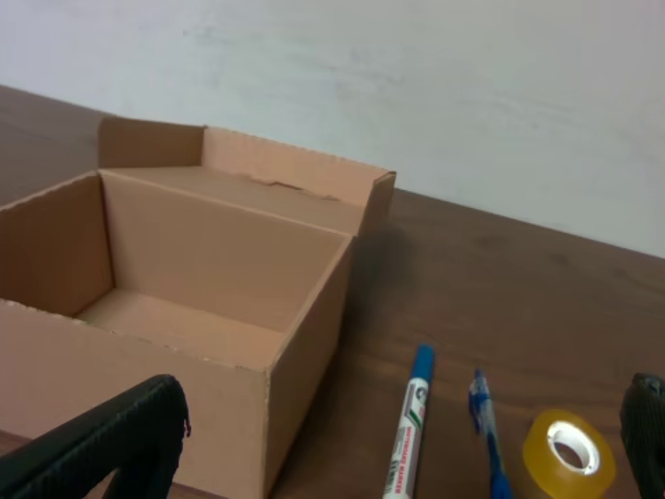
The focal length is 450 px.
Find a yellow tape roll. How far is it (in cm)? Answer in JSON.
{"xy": [557, 478], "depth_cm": 27.1}
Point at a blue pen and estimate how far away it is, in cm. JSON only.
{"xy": [480, 394], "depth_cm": 32.3}
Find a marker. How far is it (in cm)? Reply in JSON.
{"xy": [406, 451], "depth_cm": 26.6}
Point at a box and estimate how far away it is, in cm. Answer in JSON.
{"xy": [162, 268], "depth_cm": 33.8}
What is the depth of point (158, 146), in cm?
37.4
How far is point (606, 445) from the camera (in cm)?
29.1
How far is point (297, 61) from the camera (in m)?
0.588
